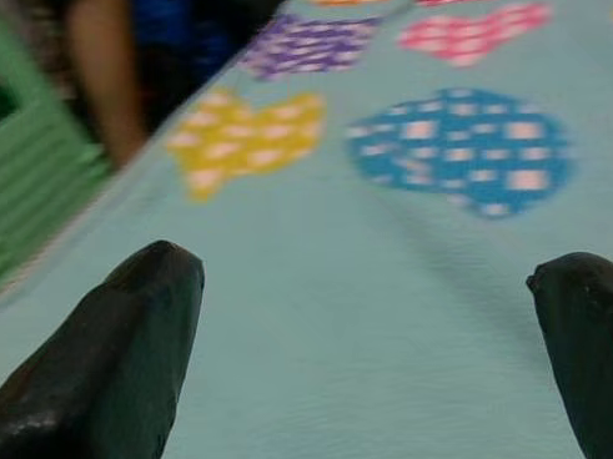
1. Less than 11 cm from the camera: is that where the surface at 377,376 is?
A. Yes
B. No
B. No
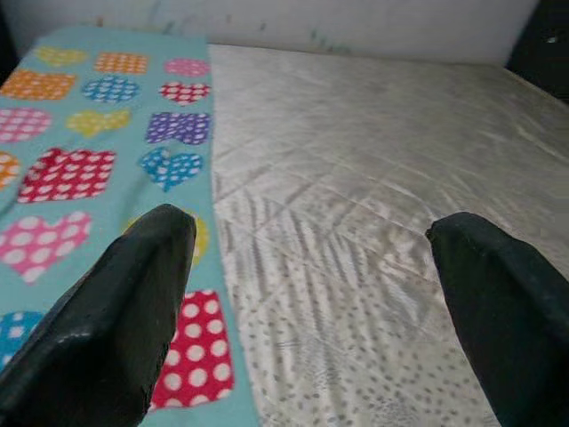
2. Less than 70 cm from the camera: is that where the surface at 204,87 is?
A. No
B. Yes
A. No
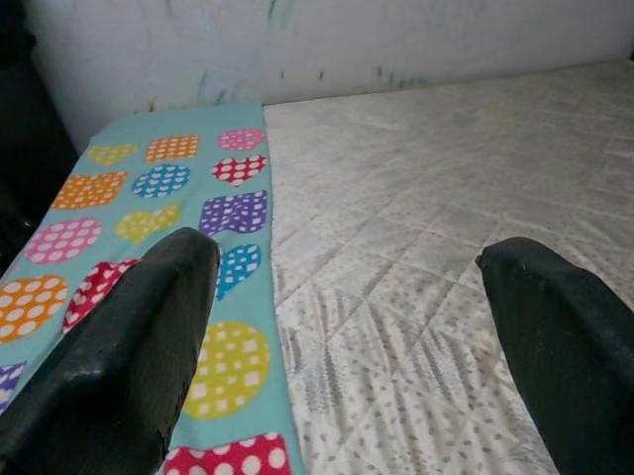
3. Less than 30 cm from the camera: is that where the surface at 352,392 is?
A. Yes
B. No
B. No
